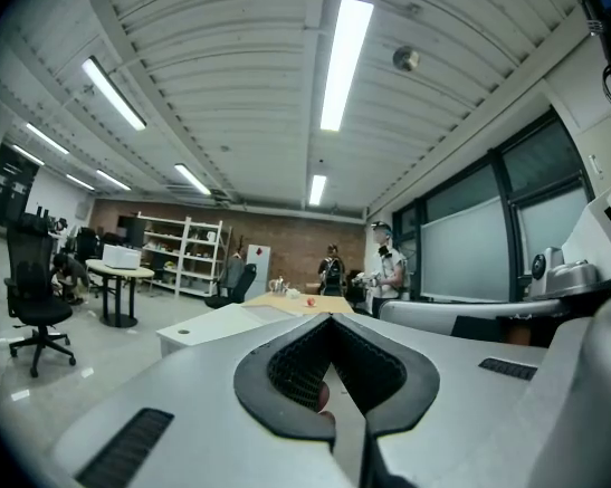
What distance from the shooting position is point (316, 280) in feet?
15.012

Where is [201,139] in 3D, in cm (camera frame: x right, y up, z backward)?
(-173.7, 164.5, -227.3)

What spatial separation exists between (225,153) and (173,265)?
3253mm

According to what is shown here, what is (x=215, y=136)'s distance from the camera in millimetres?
2221

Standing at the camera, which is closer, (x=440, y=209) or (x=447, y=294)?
(x=447, y=294)

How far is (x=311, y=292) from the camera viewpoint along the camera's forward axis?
421.4cm

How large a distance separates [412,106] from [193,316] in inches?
179.22

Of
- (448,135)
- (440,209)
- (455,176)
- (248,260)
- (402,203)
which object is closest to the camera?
(448,135)

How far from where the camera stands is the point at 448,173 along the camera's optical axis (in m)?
1.856

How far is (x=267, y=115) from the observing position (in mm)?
1775

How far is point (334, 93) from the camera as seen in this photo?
107.9 cm

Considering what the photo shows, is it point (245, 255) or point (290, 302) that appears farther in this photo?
point (245, 255)

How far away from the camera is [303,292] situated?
4.530 metres

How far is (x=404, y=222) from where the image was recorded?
3358 mm

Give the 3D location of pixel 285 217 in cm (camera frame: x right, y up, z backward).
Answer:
(-57.7, 75.6, -476.1)

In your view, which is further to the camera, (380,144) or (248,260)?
(248,260)

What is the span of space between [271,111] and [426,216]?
308.7cm

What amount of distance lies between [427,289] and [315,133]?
10.194 feet

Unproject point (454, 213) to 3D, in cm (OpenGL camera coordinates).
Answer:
(230.8, 43.9, -201.9)

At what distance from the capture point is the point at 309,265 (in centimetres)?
462.5

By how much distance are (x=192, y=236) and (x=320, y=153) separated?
401.6 cm

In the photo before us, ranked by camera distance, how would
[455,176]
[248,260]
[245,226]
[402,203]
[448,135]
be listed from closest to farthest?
[448,135], [455,176], [402,203], [248,260], [245,226]

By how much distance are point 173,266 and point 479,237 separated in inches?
245.47
